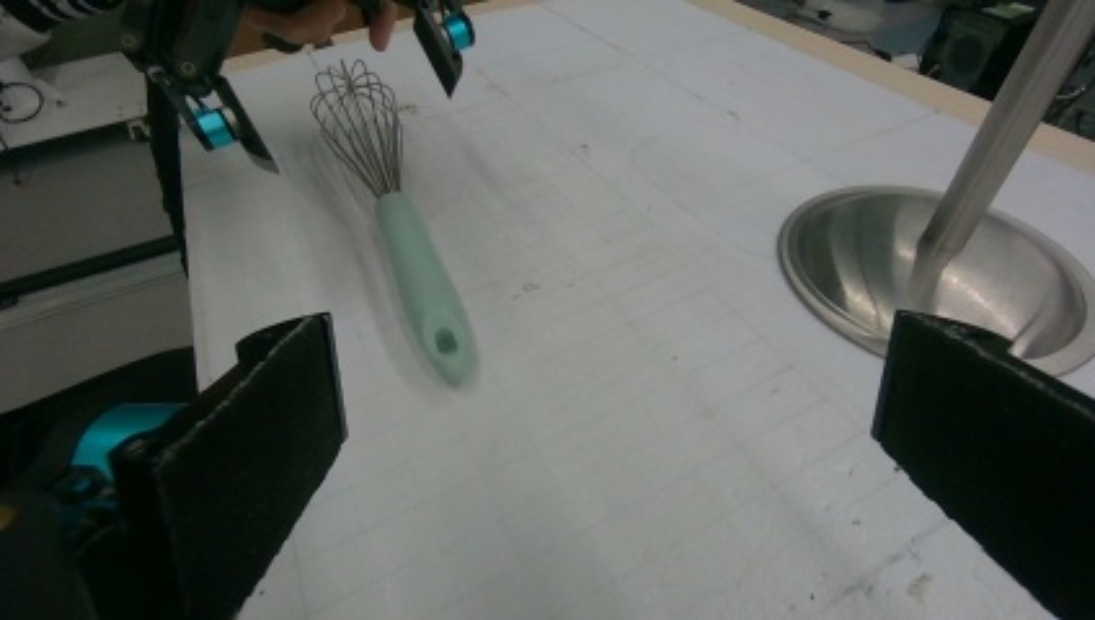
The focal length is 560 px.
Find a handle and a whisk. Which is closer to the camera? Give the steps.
Handle: at (432, 306), depth: about 26.2 cm
Whisk: at (355, 109), depth: about 45.6 cm
Compare the depths: 26.2 < 45.6
Answer: handle
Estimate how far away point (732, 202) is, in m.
0.340
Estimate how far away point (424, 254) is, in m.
0.291
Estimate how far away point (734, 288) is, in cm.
28.7
